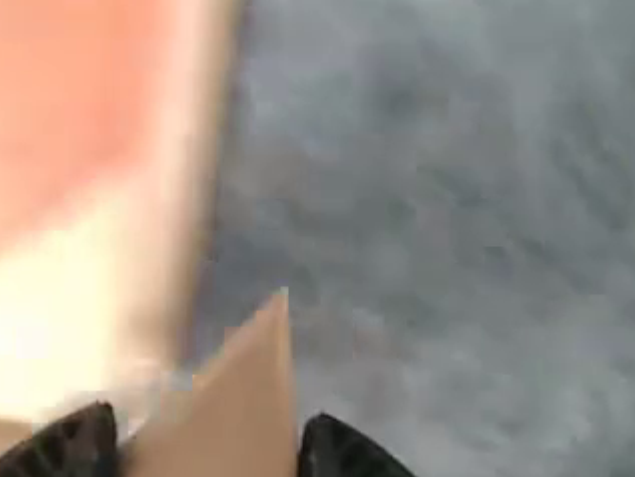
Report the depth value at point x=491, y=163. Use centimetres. Its depth is about 14.6 centimetres.
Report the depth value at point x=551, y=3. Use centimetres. Its depth is about 14.0 centimetres.
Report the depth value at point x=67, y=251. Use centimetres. Its depth is about 13.6 centimetres.
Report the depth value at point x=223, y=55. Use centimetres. Its depth is about 13.3 centimetres.
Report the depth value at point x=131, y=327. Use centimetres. Its depth is about 14.1 centimetres.
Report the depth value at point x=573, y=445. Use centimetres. Its depth is about 16.1 centimetres.
